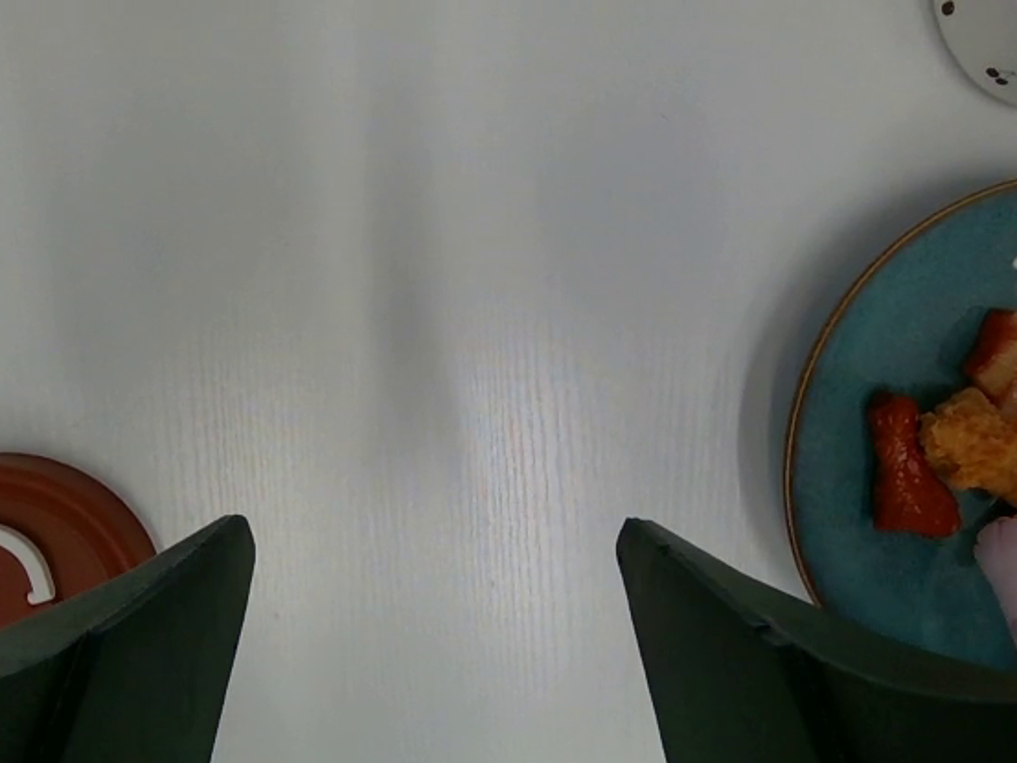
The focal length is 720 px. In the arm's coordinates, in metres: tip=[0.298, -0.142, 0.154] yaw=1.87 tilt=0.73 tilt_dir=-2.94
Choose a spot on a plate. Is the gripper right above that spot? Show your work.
Plate: pixel (843, 460)
Going straight down, the gripper lands at: (411, 446)
Error right in the image ≈ 0.175 m
Error up in the image ≈ -0.003 m
Image right, in the arm's axes = (cos(yaw), sin(yaw)) = (cos(1.87), sin(1.87)) = (-0.295, 0.956)
Image up, in the arm's axes = (-sin(yaw), cos(yaw)) = (-0.956, -0.295)
Move = error right * image right + error up * image up = 0.175 * (-0.295, 0.956) + (-0.003) * (-0.956, -0.295) = (-0.049, 0.168) m
Target = tip + move = (0.298, -0.142) + (-0.049, 0.168) = (0.249, 0.026) m
Length of the move = sqrt((-0.049)^2 + 0.168^2) = 0.175 m
Lined up (within 0.02 m)? 0.175 >= 0.02, so no
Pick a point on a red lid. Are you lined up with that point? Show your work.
Red lid: pixel (26, 506)
Going straight down, the gripper lands at: (411, 446)
Error right in the image ≈ -0.145 m
Error up in the image ≈ -0.022 m
Image right, in the arm's axes = (cos(yaw), sin(yaw)) = (cos(1.87), sin(1.87)) = (-0.295, 0.956)
Image up, in the arm's axes = (-sin(yaw), cos(yaw)) = (-0.956, -0.295)
Move = error right * image right + error up * image up = -0.145 * (-0.295, 0.956) + (-0.022) * (-0.956, -0.295) = (0.064, -0.132) m
Target = tip + move = (0.298, -0.142) + (0.064, -0.132) = (0.362, -0.274) m
Length of the move = sqrt(0.064^2 + (-0.132)^2) = 0.147 m
Lined up (within 0.02 m)? 0.147 >= 0.02, so no
